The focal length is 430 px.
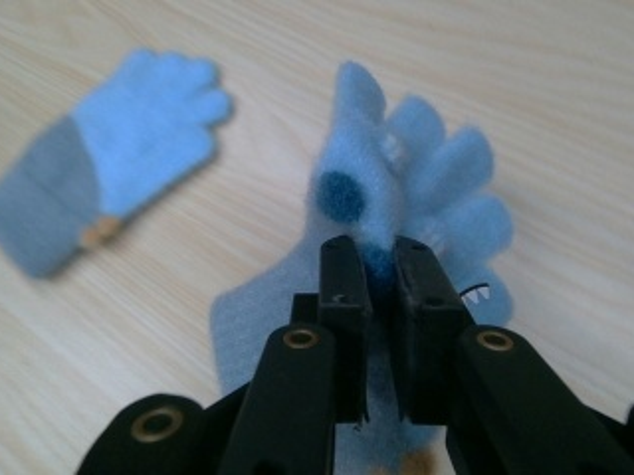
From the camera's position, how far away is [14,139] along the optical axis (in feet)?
0.793

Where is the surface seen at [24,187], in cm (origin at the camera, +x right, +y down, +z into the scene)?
(-14.0, -2.4, 20.9)

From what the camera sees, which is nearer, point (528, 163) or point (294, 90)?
point (528, 163)

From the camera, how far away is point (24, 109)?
0.249 meters

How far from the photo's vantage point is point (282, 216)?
0.206 m

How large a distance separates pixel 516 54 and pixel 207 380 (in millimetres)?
222

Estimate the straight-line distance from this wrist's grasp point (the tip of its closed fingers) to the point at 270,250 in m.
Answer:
0.095

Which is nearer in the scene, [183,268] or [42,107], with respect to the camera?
[183,268]

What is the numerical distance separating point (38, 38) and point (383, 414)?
0.996 ft

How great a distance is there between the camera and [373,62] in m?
0.232

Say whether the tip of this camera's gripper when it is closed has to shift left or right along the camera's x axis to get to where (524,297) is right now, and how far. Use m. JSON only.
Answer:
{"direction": "right", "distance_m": 0.076}

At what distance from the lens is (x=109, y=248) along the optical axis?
0.693 ft

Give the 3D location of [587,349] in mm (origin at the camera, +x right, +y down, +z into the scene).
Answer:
(110, 45, 171)

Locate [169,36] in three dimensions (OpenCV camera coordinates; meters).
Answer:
(-0.087, -0.119, 0.255)

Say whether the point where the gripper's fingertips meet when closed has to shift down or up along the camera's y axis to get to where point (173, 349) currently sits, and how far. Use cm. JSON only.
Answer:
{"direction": "down", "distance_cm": 4.3}

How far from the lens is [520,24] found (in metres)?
0.229

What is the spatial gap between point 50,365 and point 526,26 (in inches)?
11.43

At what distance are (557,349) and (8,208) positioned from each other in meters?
0.253

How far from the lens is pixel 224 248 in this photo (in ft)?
0.669

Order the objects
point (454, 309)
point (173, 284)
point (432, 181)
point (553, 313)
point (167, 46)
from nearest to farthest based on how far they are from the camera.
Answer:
1. point (454, 309)
2. point (432, 181)
3. point (553, 313)
4. point (173, 284)
5. point (167, 46)

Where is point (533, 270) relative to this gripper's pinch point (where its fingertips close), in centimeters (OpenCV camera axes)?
(8.2, 0.8, 7.2)

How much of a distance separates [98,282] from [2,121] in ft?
0.400

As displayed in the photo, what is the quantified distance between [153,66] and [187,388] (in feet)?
0.569

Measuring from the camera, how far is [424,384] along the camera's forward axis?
0.070 metres

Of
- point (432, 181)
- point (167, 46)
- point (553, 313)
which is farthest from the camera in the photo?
point (167, 46)

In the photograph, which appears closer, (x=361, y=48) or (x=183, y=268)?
(x=183, y=268)

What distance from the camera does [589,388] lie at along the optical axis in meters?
0.166
